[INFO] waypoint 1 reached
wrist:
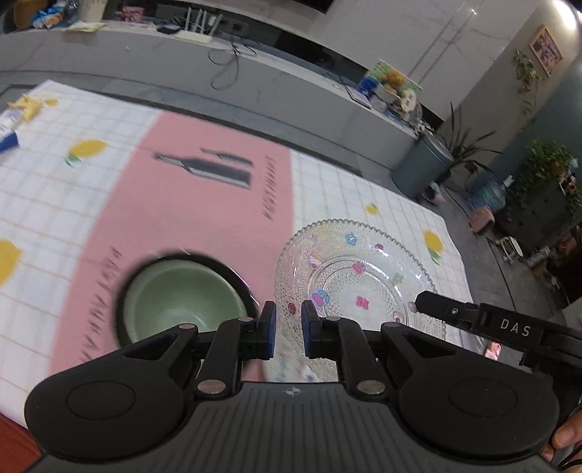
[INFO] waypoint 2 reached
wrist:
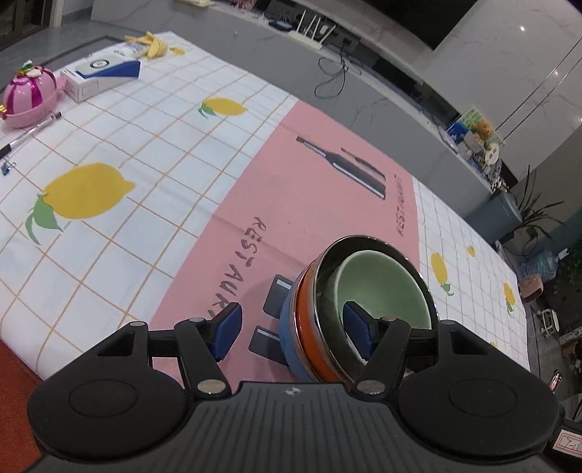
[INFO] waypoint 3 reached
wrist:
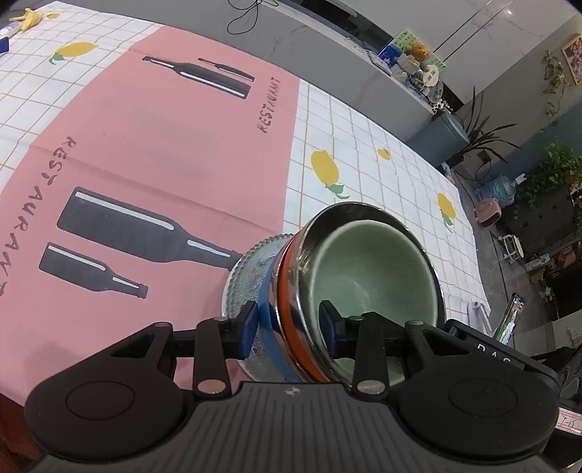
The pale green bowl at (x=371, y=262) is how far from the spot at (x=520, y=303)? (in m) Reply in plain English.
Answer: 0.40 m
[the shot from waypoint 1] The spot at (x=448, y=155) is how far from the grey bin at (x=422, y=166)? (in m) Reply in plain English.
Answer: Around 0.19 m, point to point.
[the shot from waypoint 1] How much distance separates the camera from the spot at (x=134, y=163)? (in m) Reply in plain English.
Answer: The depth is 0.37 m.
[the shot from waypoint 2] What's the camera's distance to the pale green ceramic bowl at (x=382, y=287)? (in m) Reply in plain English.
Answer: It's about 0.21 m away.
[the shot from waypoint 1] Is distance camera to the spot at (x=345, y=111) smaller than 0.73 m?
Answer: No
